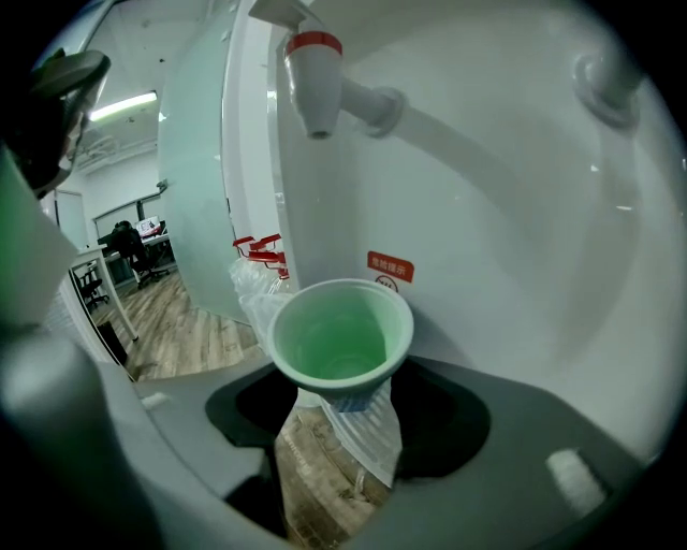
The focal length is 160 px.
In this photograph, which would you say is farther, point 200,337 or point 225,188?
point 200,337

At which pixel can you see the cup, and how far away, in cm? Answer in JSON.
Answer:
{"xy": [340, 341], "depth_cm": 10.5}

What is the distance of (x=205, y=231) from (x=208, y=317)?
697mm

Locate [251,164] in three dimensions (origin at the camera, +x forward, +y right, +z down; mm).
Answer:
(603, -421, -494)

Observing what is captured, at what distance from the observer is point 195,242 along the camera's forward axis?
31.74 inches

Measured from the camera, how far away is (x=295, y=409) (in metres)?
0.46

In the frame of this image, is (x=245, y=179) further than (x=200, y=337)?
No

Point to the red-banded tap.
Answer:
[316, 83]

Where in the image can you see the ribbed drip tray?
(366, 434)

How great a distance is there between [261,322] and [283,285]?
0.396ft

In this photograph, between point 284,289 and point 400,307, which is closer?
point 400,307

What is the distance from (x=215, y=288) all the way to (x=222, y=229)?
46.4 cm

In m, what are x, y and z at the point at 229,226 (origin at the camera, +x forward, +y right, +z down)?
(0.664, -0.546, -0.223)

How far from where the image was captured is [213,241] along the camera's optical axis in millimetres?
742

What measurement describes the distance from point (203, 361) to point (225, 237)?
27.40 inches

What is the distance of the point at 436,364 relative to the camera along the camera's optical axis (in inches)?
2.56

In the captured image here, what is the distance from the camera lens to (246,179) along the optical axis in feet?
2.02

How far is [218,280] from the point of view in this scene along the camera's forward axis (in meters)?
0.86

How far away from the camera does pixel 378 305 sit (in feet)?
0.30

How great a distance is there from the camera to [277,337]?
0.247 feet
